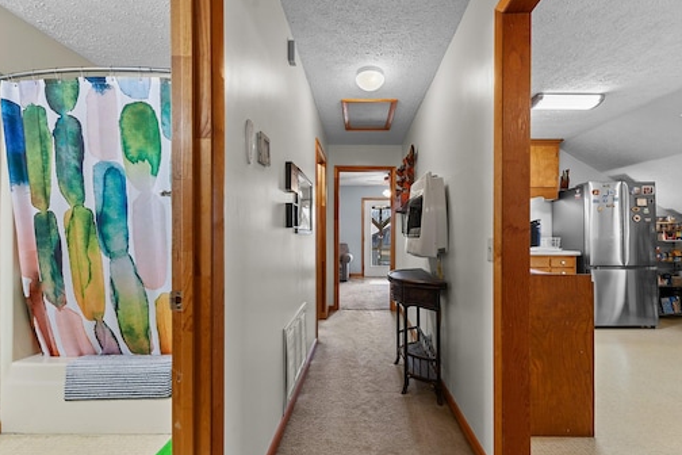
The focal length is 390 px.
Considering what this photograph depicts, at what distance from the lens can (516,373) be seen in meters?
1.65

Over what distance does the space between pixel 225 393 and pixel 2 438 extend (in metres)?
1.81

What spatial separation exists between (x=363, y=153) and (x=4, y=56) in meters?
3.95

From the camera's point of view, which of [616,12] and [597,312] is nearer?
[616,12]

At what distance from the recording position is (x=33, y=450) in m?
2.13

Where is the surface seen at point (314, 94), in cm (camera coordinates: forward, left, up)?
(360, 23, 123)

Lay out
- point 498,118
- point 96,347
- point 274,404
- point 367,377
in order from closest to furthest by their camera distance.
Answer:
point 498,118
point 274,404
point 96,347
point 367,377

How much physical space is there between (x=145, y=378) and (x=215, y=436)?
1.27m

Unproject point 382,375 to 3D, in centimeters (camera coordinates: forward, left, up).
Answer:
(305, -33, -114)

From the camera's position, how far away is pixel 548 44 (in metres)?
2.56

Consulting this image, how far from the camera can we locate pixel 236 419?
146cm

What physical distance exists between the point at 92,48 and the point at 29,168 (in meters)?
1.03

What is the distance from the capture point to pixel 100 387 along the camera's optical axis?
2258 mm

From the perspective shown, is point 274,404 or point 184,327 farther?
point 274,404

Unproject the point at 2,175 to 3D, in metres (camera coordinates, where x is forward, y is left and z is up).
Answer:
(2.29, 1.89, 0.30)

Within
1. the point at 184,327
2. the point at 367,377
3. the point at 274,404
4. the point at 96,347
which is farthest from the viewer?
the point at 367,377

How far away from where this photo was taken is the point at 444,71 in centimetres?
279

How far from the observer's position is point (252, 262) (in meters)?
1.64

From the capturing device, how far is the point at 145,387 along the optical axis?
226 centimetres

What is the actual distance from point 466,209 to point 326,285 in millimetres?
3034

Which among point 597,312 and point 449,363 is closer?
point 449,363

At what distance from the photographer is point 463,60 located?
7.46 feet

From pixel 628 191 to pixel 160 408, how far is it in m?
5.10
